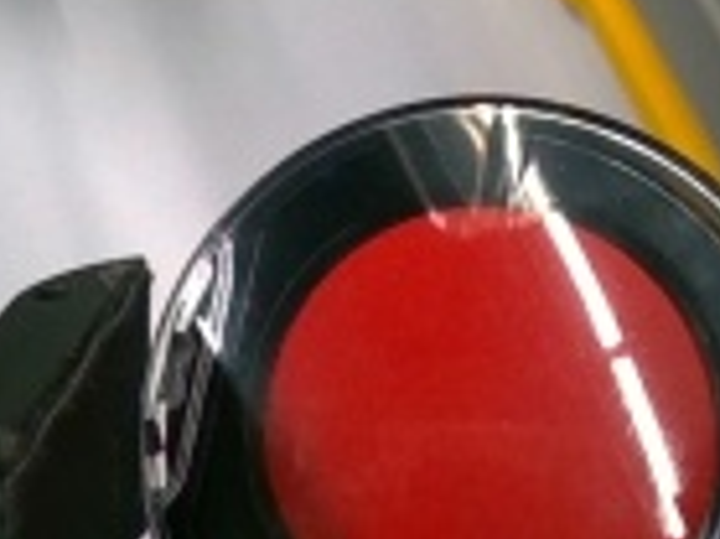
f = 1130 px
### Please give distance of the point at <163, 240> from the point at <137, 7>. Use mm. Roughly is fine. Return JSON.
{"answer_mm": 82}

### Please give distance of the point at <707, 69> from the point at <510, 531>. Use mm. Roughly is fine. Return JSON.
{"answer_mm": 234}

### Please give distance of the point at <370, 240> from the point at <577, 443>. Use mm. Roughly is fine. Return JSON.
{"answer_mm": 22}

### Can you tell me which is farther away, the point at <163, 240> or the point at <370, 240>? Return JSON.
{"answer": "point at <163, 240>"}

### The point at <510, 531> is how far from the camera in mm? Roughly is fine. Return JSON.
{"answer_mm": 81}

